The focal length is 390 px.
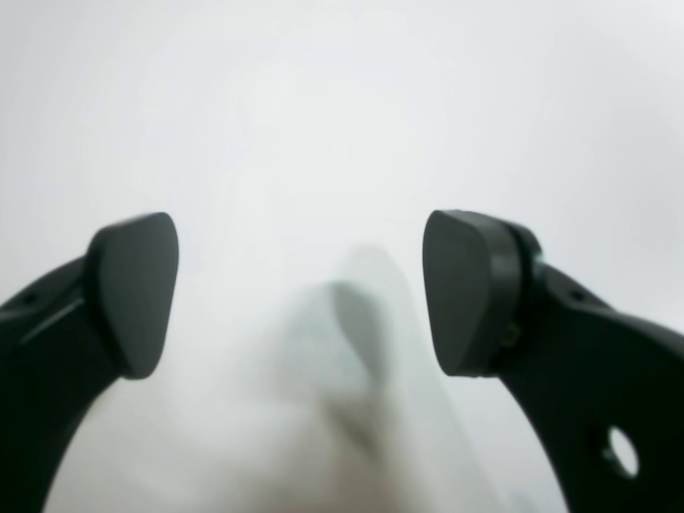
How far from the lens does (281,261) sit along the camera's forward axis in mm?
157

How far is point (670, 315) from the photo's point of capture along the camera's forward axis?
5.37 inches

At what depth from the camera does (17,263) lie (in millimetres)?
169

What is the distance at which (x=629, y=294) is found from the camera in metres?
0.140

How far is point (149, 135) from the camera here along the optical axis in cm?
19.6

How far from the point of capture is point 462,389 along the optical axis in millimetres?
130
